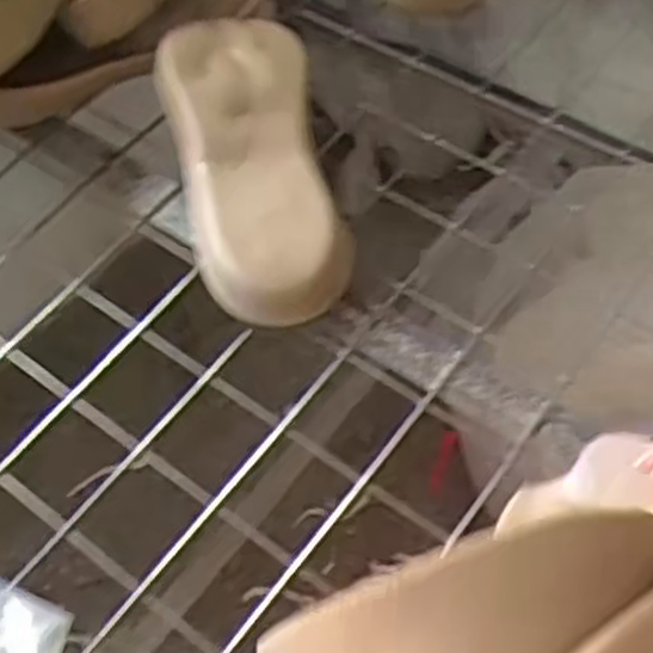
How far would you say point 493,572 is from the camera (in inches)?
8.71

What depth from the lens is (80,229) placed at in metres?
0.71

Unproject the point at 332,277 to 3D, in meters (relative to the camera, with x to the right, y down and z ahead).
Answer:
(0.004, -0.033, 0.627)

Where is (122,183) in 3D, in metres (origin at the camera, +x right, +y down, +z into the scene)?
(-0.160, -0.112, 0.731)

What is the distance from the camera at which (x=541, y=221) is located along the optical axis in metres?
1.18

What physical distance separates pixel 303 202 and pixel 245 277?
0.07 m

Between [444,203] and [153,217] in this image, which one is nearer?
[153,217]

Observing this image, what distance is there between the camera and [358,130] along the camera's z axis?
63.15 inches

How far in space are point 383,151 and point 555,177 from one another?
34.0 cm

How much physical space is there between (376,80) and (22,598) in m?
1.15

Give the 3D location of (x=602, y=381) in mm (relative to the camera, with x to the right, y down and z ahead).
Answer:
(264, 53, 888)

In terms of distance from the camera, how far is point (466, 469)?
22.72 inches

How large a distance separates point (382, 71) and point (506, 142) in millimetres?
277

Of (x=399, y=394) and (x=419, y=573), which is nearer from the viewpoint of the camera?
(x=419, y=573)

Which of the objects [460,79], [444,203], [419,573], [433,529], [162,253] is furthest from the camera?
[444,203]

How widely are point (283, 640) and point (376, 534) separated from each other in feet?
1.07

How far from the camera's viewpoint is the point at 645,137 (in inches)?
65.33

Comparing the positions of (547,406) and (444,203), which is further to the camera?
(444,203)

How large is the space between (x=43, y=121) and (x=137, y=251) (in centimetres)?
17.2

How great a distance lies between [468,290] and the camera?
1.26 meters

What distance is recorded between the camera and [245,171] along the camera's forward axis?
0.63 metres

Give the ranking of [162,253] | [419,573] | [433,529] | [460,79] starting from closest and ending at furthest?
[419,573]
[433,529]
[162,253]
[460,79]

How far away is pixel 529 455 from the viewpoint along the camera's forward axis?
0.58m
